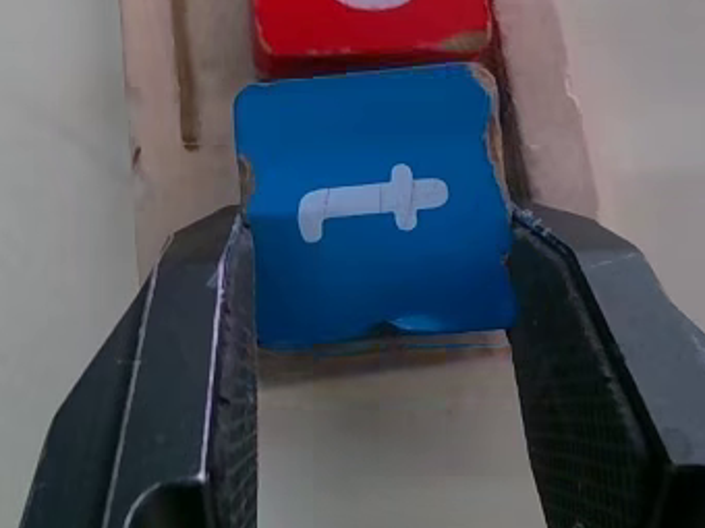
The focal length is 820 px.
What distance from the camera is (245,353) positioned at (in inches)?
3.19

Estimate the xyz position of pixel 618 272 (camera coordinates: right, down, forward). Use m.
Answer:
(0.024, 0.001, 0.076)

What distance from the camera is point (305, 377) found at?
108 mm

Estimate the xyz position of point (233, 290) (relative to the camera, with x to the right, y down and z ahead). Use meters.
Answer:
(-0.011, 0.002, 0.079)

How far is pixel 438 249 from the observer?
9.5cm

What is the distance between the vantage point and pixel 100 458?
0.062m

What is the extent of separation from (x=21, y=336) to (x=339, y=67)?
5.7cm

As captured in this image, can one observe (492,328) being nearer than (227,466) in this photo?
No

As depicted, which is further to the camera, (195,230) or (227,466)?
(195,230)

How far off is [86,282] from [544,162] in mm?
65

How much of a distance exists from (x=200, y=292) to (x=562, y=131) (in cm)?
5.9

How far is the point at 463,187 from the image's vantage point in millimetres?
96

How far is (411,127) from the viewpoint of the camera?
9.7 centimetres

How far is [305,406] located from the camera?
0.107 m

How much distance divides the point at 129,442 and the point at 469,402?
5.4cm

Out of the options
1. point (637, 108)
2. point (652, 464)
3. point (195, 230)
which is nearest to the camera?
point (652, 464)

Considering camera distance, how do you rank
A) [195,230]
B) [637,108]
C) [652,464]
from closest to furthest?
[652,464]
[195,230]
[637,108]

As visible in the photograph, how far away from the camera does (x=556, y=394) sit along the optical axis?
80 millimetres

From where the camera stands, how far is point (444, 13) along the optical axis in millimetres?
106

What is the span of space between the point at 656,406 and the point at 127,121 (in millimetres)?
81

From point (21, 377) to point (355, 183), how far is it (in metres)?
0.054

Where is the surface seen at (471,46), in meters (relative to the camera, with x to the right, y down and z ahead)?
(0.016, -0.029, 0.106)
